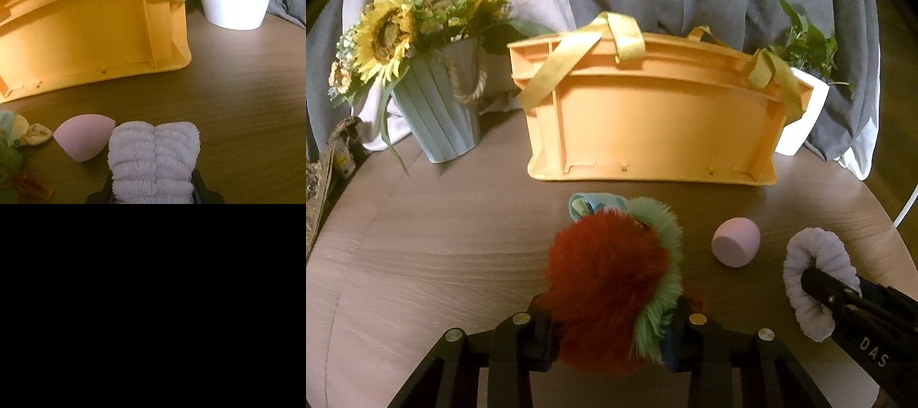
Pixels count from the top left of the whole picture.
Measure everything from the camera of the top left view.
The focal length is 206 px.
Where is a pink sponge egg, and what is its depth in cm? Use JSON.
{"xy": [84, 136], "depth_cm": 15.4}
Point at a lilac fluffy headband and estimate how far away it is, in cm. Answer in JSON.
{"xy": [154, 174], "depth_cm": 9.7}
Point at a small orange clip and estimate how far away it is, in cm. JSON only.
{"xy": [33, 188], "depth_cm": 15.9}
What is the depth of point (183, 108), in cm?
19.8
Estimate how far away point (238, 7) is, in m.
0.26
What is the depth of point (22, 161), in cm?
18.0
